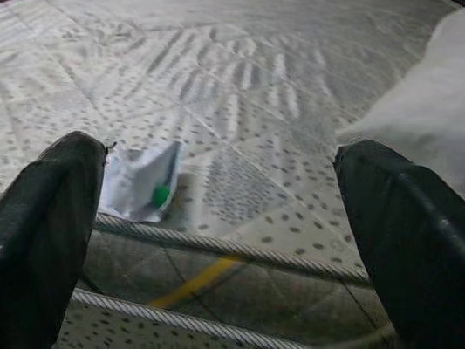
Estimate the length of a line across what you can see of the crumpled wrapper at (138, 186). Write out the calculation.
Real span ~ 6.0 cm
Endpoints: (133, 221), (145, 149)
Span in pixels = sqrt((145 - 133)**2 + (221 - 149)**2) = 73 px
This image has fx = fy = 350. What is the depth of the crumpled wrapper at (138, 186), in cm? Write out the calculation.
Distance from the camera = focal length * real span / span in pixels = 350 * 6.0 / 73 = 28.8 cm
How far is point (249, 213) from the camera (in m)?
0.303
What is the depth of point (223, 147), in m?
0.382
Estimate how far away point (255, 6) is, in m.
0.914
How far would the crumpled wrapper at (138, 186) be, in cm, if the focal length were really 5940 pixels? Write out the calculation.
Distance from the camera = focal length * real span / span in pixels = 5940 * 6.0 / 73 = 488.2 cm
